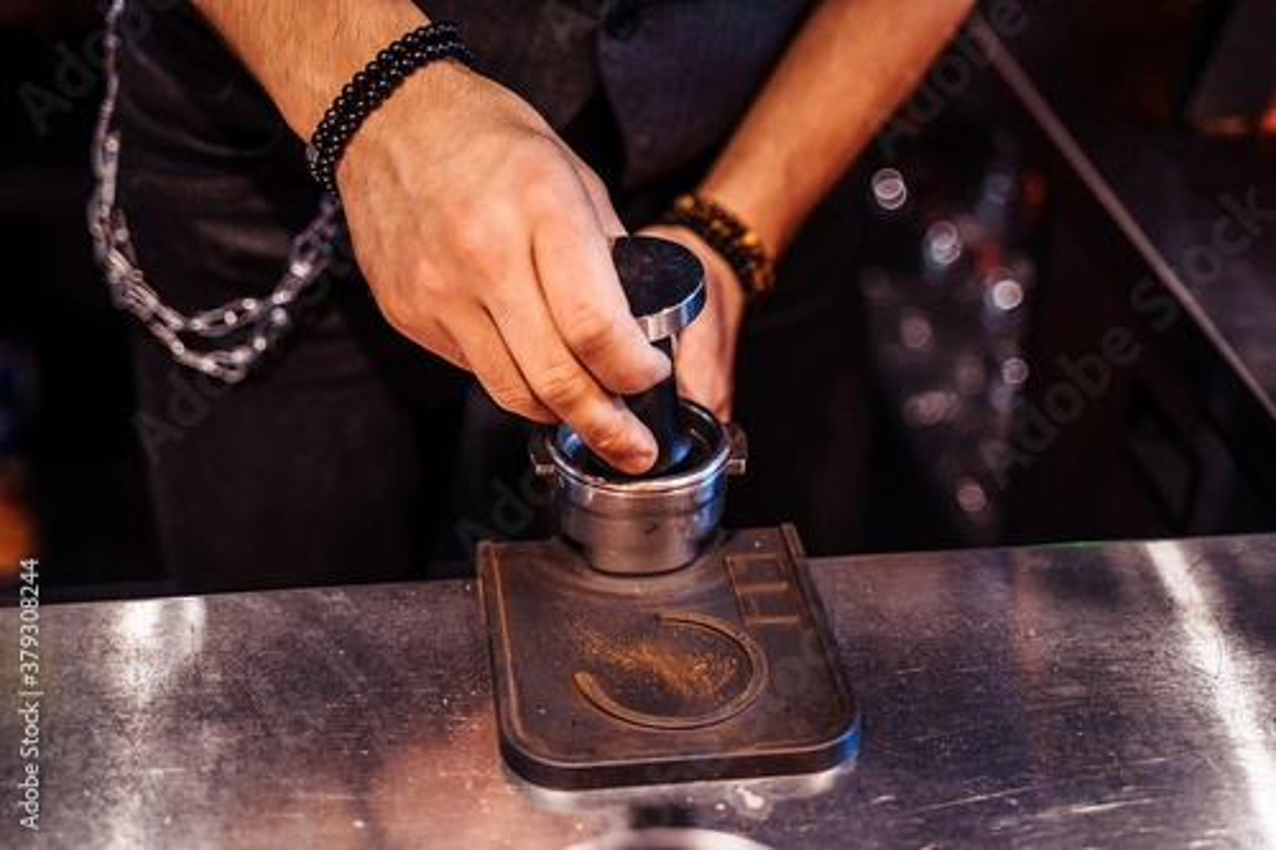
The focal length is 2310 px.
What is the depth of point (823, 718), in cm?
73.7
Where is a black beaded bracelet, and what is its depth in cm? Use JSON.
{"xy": [376, 93], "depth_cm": 83.5}
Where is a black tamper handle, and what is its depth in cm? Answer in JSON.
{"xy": [662, 320], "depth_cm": 75.2}
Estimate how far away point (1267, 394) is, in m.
0.942
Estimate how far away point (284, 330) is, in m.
1.061
